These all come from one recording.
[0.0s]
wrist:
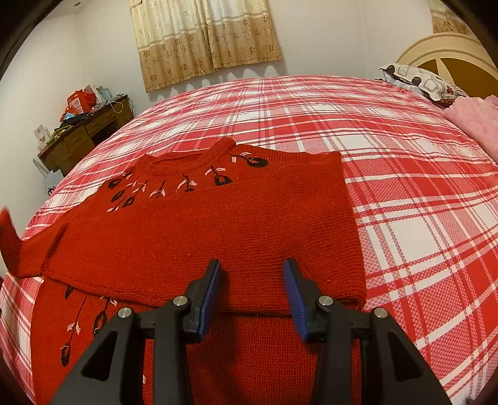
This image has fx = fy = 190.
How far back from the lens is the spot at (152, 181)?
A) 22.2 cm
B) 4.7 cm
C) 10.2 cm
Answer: A
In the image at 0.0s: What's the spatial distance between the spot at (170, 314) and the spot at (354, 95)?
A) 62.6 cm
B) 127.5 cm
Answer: A
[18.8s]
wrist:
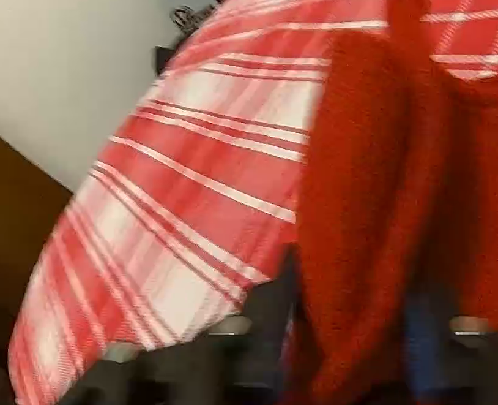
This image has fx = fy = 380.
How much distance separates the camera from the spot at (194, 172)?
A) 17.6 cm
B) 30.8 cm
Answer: B
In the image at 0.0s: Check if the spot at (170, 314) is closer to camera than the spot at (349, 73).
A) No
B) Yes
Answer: B
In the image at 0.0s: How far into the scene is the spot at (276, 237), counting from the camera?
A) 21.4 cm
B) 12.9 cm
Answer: B
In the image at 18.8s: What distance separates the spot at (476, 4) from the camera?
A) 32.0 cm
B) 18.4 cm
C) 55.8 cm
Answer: B
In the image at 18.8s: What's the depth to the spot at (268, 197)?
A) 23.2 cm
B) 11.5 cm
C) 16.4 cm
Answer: A
